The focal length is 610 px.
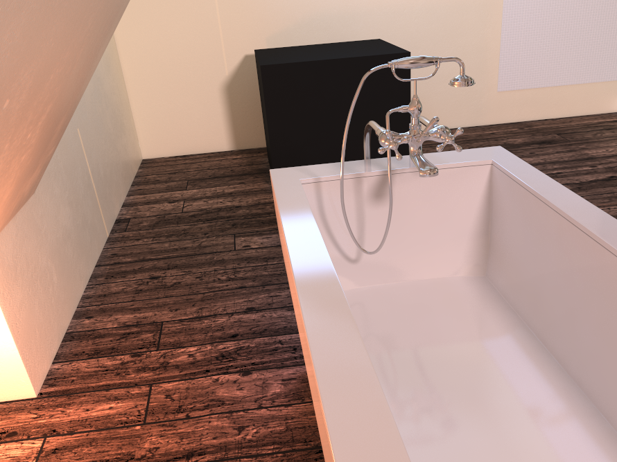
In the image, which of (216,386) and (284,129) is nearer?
(216,386)

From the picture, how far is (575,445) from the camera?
132 cm

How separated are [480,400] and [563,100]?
4.17 meters

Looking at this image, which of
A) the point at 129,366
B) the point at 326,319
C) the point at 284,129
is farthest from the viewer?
the point at 284,129

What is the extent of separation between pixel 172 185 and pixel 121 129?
0.52 meters

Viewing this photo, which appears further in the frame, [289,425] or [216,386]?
[216,386]

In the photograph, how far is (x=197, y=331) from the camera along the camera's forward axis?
2.41 metres

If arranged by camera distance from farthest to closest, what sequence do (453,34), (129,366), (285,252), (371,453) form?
(453,34)
(129,366)
(285,252)
(371,453)

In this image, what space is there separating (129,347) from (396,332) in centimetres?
111

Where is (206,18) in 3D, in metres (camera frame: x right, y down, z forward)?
(-0.72, -1.52, 4.44)

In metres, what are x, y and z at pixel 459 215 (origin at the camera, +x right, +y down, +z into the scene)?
(0.50, -0.05, 2.02)

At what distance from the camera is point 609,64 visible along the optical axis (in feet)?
16.2

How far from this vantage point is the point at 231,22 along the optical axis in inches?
176

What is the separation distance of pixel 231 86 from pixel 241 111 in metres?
0.20

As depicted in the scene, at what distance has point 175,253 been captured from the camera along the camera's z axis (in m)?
3.10

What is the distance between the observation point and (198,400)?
201cm

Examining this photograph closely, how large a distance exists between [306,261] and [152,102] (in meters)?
3.59

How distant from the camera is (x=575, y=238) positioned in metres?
1.50

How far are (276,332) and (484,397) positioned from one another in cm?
104

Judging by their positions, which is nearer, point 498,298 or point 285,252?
point 285,252

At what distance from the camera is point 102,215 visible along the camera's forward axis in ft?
10.9

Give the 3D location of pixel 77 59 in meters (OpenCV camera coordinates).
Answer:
(-0.62, -0.46, 1.67)

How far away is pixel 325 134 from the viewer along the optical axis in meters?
3.74
